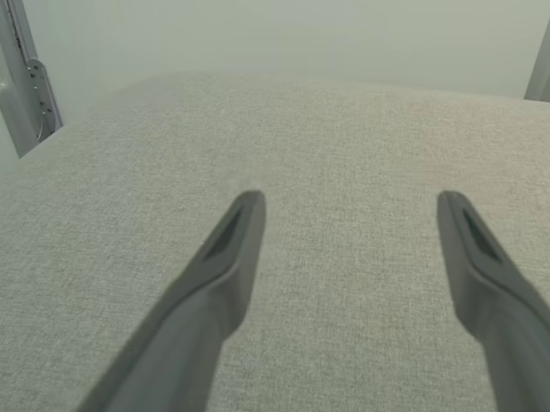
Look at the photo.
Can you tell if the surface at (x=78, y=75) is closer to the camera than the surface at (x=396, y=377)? no
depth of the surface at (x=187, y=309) 3.0 in
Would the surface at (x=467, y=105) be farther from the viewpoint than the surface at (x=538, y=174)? yes
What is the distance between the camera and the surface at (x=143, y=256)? 11.0 in
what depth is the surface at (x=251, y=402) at 8.3 in
